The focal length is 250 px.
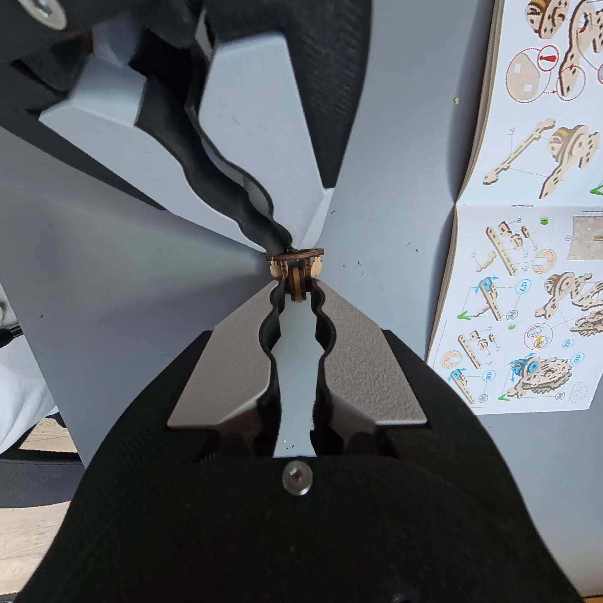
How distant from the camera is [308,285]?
0.141 m

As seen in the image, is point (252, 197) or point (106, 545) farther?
point (252, 197)

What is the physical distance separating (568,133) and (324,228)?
132 millimetres

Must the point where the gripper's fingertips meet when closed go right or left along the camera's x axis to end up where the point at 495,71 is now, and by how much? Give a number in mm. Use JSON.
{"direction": "right", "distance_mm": 94}

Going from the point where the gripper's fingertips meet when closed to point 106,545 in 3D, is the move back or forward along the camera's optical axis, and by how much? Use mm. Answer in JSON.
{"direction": "back", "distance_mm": 111}

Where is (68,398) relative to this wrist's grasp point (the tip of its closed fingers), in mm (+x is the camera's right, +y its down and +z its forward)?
(-156, 79, 18)

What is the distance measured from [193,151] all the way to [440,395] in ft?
0.336

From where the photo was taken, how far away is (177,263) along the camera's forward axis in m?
0.149

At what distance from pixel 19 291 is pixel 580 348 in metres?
0.372

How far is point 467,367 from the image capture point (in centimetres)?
18.4

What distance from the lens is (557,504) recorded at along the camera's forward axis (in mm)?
241

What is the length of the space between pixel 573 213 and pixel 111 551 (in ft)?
0.799

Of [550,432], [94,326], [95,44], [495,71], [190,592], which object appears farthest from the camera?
[550,432]

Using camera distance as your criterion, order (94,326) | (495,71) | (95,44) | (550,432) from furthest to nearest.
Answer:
1. (550,432)
2. (94,326)
3. (495,71)
4. (95,44)

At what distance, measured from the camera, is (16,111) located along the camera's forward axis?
6.0cm

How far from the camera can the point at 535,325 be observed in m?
0.175

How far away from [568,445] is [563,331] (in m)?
0.120

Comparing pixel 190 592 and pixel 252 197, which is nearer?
pixel 190 592

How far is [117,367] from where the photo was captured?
167mm

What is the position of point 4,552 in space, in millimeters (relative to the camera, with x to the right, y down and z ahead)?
(-1401, 1183, 1194)

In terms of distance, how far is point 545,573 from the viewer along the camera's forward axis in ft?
0.137

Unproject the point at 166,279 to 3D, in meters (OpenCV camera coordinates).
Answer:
(-0.081, -0.013, 0.152)

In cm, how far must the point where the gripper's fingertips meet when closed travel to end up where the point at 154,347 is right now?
10.4

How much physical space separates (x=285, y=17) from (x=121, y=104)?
4.5 centimetres

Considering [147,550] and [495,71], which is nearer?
[147,550]

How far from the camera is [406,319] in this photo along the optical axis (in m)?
0.171

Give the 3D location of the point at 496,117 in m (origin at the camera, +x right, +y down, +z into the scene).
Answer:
(0.097, -0.091, 0.125)
